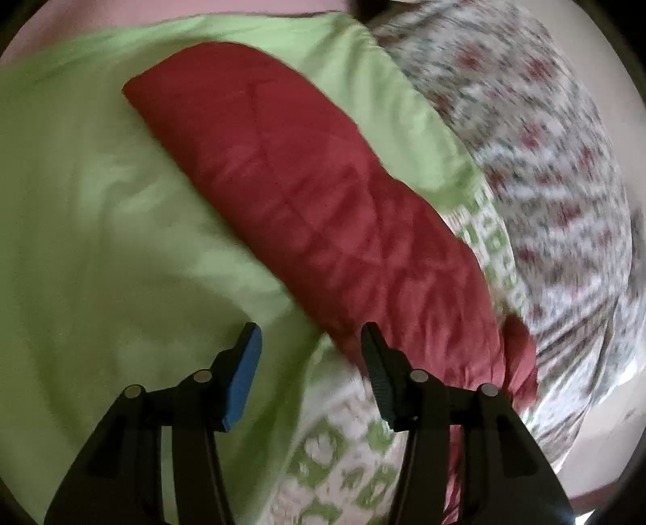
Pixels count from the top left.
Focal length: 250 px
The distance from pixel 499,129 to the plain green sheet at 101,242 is 418 mm.
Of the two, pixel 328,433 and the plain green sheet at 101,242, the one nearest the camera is the plain green sheet at 101,242.
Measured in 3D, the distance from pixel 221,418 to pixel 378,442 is 109 mm.
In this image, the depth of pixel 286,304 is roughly 109 mm.
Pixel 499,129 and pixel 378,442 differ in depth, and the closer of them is pixel 378,442.
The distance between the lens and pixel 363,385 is 118 mm.
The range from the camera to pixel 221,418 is 59 mm.
